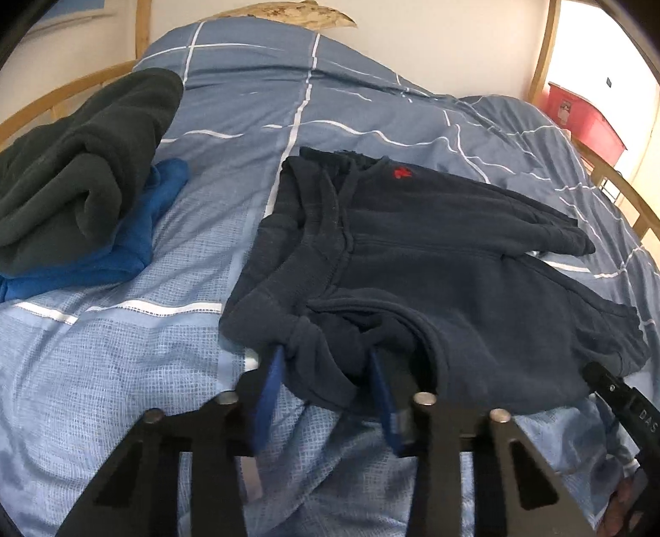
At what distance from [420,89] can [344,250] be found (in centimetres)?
97.7

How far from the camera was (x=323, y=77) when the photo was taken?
0.597 m

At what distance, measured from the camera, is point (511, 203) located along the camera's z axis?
0.298 meters

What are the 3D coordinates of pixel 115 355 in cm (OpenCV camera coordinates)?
(-12.1, 4.7, 10.3)

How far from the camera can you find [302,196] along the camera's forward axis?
0.675ft

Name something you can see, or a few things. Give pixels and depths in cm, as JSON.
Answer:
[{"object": "bed", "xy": [116, 369], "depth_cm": 9.8}, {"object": "pants", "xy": [434, 267], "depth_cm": 18.0}]

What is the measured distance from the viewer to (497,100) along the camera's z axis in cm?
76.1

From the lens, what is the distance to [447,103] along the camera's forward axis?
0.788 meters

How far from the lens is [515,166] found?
452 millimetres

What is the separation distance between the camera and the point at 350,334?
0.118 meters

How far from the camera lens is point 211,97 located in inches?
16.70

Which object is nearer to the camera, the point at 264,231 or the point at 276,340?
the point at 276,340

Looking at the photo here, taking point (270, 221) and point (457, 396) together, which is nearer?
point (457, 396)

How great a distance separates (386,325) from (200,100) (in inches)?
21.78

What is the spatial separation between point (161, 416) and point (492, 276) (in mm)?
227

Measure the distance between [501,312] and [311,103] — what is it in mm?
424

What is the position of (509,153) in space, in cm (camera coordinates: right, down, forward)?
(45.2, -29.7, 49.3)

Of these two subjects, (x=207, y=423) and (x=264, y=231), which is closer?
(x=207, y=423)
